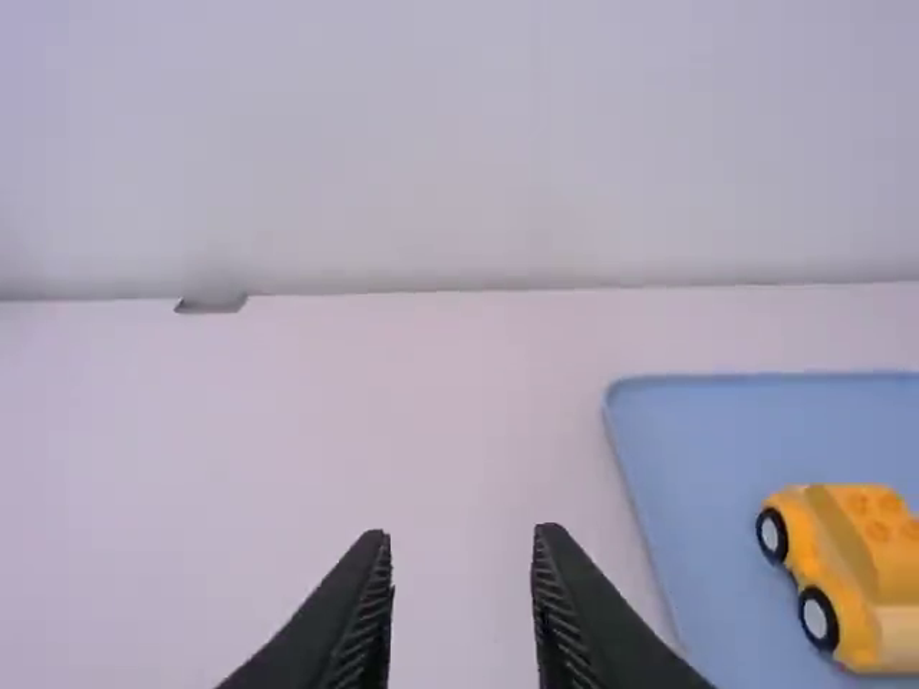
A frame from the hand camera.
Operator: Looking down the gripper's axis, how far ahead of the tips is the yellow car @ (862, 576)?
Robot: 4.7 in
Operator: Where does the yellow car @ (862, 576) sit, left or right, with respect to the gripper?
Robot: right
